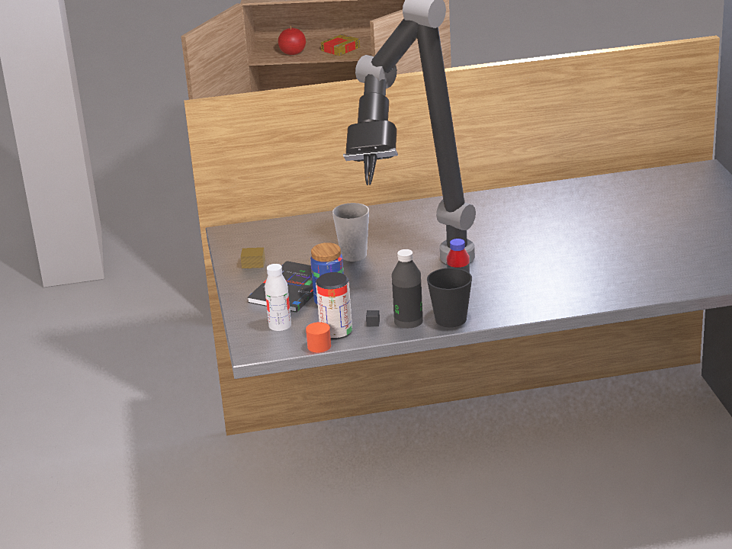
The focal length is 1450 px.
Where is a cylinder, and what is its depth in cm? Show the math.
Location: (318, 337)
Opposite edges: (317, 322), (319, 352)
Size in pixels = sqrt((319 - 317)**2 + (352 - 322)**2) = 30 px
Physical size ~ 5.9 cm
Distance = focal length * physical size / size in pixels = 1450 * 5.9 / 30 = 285.2 cm
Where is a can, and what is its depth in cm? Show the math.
Location: (335, 303)
Opposite edges: (331, 272), (336, 338)
Size in pixels = sqrt((336 - 331)**2 + (338 - 272)**2) = 66 px
Physical size ~ 13.4 cm
Distance = focal length * physical size / size in pixels = 1450 * 13.4 / 66 = 294.4 cm
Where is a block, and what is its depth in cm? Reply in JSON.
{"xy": [373, 318], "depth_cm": 295.9}
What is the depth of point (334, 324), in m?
2.92
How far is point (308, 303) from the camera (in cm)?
307.2
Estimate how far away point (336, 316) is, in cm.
290.7
